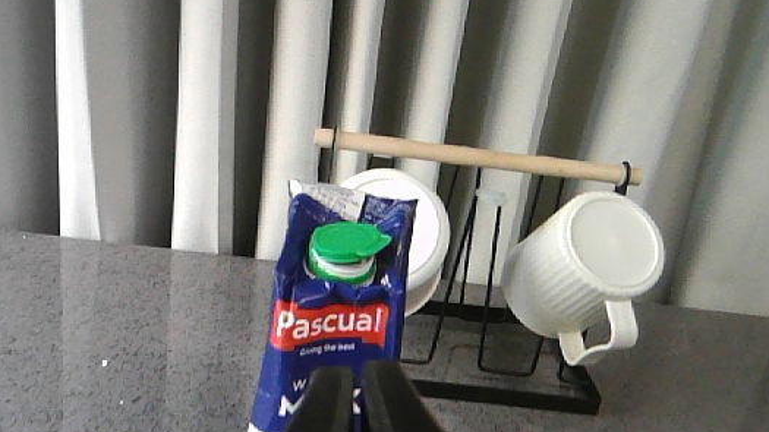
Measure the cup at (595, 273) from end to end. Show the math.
Real size ≈ 11.7 cm
Opposite edges: (536, 333), (651, 218)
Size in pixels = √((651 − 536)² + (333 − 218)²) = 163 px
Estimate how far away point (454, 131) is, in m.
0.681
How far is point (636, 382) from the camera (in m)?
0.607
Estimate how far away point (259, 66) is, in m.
0.665
